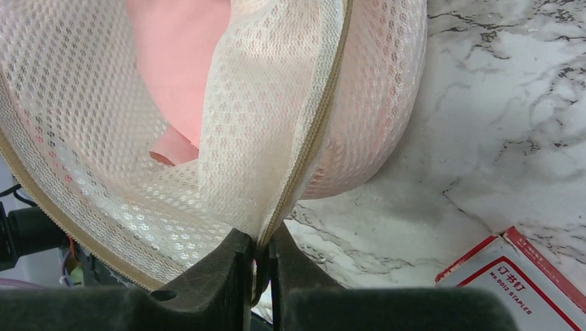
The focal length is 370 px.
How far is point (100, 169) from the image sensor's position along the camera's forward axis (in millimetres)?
163

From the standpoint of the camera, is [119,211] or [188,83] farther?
[188,83]

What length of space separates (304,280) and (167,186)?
105 millimetres

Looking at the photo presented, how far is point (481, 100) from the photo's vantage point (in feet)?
0.502

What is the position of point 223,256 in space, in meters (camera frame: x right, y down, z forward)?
(-0.019, 0.025, 0.099)

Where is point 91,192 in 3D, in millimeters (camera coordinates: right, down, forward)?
(-89, 12, 158)

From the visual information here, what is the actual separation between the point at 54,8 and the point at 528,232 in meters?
0.221

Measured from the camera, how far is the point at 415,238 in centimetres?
17.8

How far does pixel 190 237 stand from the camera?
0.152 metres

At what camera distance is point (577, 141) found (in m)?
0.135

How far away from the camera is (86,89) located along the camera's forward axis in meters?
0.168

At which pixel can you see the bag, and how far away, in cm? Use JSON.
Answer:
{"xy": [170, 117], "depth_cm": 18.4}

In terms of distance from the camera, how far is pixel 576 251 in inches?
5.45

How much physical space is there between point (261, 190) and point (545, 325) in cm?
11.6

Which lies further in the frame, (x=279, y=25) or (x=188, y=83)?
(x=188, y=83)

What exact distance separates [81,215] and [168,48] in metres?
0.090

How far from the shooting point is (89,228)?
15.4 cm

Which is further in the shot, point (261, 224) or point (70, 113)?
point (70, 113)
